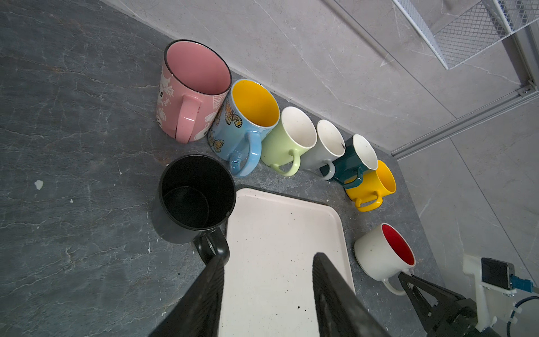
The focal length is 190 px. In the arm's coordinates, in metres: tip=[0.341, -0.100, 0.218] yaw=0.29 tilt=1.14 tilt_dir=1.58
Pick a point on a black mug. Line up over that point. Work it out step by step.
Black mug: at (196, 195)
Spot straight below the gripper: (183, 286)
Error right in the picture ~ -0.009 m (measured parallel to the ground, though from here the point appears right of the landing spot)
Error up in the picture ~ 0.110 m
Picture right, in the arm's axes = (cos(yaw), sin(yaw)) = (cos(0.29), sin(0.29)) = (0.958, 0.286)
Picture up, in the arm's axes = (-sin(yaw), cos(yaw)) = (-0.286, 0.958)
Move = error right * picture right + error up * picture up = -0.009 * (0.958, 0.286) + 0.110 * (-0.286, 0.958) = (-0.040, 0.103) m
Target = tip + move = (0.341, -0.100) + (-0.040, 0.103) = (0.301, 0.003) m
Length of the move = sqrt((-0.040)**2 + 0.103**2) = 0.110 m
Lined up to begin with (within 0.02 m)? 0.110 >= 0.02, so no
